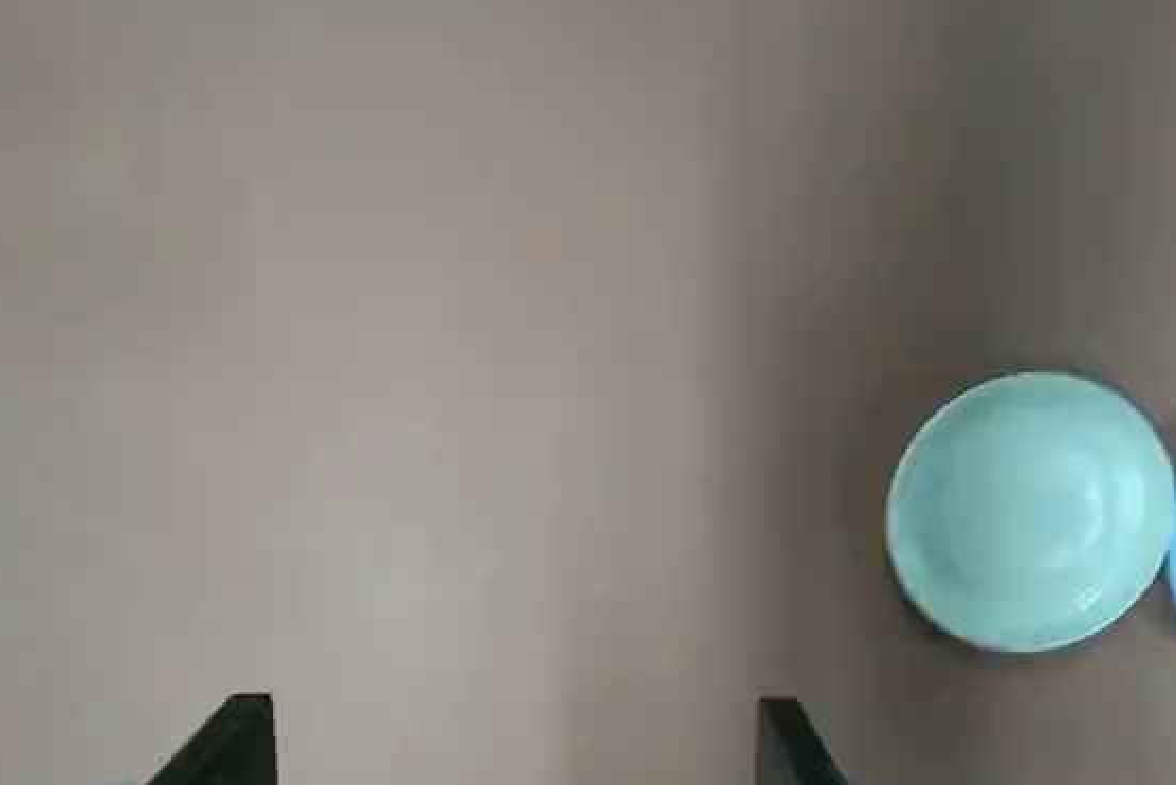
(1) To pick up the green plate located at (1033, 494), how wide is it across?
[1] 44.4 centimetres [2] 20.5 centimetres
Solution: 2
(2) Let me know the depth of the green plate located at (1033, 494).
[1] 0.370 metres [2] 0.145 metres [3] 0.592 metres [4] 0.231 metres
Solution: 3
